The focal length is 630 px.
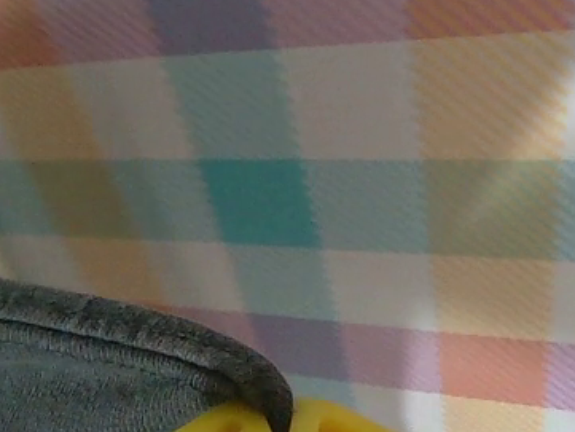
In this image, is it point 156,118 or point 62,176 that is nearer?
point 156,118

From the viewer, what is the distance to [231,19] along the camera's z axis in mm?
402

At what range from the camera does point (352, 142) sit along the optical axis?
0.44m

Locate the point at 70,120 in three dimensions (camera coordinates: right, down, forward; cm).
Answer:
(-17.5, -7.7, 50.0)

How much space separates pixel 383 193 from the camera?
45.7cm

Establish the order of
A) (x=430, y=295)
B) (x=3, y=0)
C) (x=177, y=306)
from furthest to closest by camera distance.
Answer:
(x=177, y=306) > (x=430, y=295) > (x=3, y=0)

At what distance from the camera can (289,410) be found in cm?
8.6

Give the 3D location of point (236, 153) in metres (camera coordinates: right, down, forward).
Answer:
(-0.039, -0.047, 0.473)

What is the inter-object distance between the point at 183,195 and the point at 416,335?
0.23m

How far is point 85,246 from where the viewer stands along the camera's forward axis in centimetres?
59.8

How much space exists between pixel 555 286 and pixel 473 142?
0.451 feet

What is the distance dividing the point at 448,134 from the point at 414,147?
0.02m

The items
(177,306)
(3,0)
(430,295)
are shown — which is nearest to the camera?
(3,0)

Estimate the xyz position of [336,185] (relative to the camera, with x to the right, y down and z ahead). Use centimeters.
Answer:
(3.6, -2.3, 46.5)

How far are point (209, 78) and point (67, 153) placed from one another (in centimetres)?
16.5

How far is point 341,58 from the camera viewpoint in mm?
397

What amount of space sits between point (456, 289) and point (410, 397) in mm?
158

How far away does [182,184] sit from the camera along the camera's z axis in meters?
0.51

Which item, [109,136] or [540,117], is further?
[109,136]

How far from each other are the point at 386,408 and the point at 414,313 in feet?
0.49

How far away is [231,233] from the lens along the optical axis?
0.53 metres

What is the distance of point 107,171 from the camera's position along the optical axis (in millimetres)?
525

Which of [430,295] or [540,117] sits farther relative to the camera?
[430,295]
